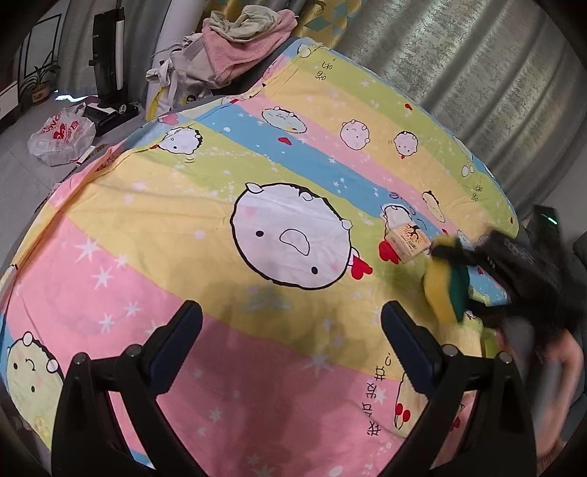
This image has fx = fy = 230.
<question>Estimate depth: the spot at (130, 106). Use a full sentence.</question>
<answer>The spot at (130, 106) lies at roughly 0.809 m from the camera.</answer>
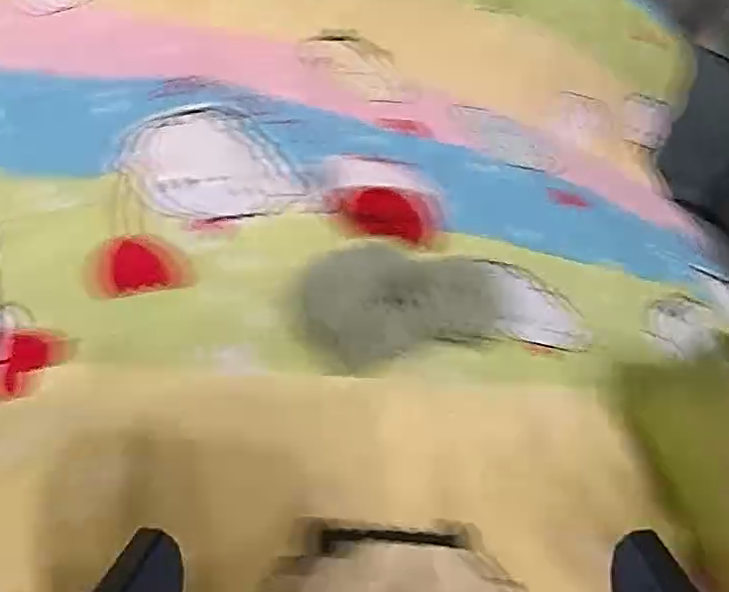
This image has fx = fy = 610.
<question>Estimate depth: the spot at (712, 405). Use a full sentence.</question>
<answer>The spot at (712, 405) lies at roughly 0.271 m from the camera.</answer>
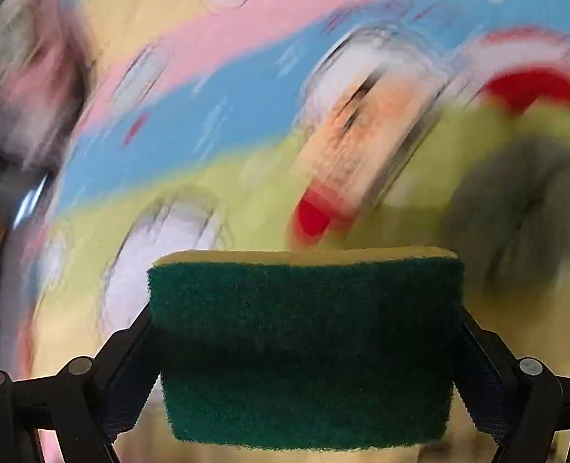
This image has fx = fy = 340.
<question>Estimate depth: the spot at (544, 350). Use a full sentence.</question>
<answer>The spot at (544, 350) lies at roughly 0.118 m from the camera.</answer>
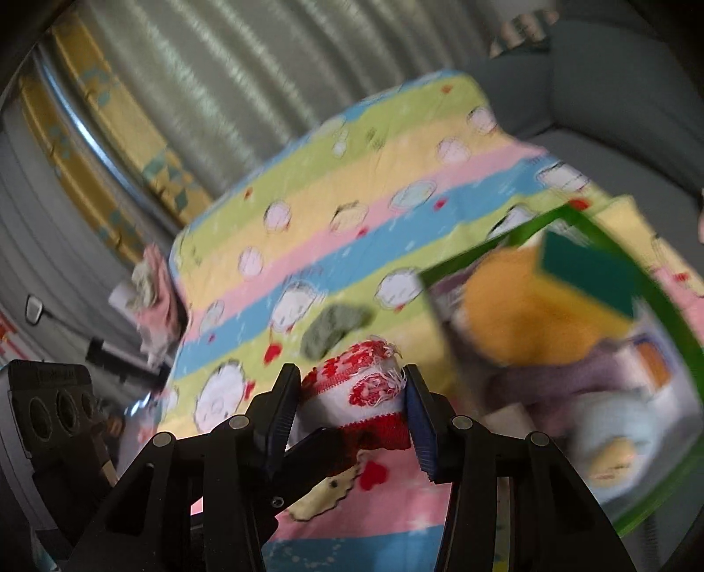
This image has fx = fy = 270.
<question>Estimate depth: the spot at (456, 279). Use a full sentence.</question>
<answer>The spot at (456, 279) lies at roughly 0.245 m from the camera.</answer>
